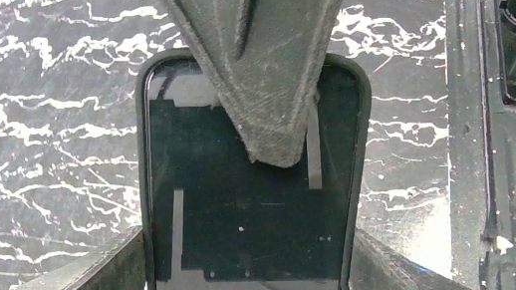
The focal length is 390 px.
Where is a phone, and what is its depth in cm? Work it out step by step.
Location: (248, 240)
Edges: (145, 233), (352, 241)
Size in the image = √((352 - 145)² + (241 - 233)²) = 207 px
Real size ≈ 7.2 cm
Distance from the camera = focal length × real size / size in the image = 390 × 7.2 / 207 = 13.6 cm
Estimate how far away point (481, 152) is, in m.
0.32
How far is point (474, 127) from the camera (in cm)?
33.2
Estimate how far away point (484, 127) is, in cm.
33.1
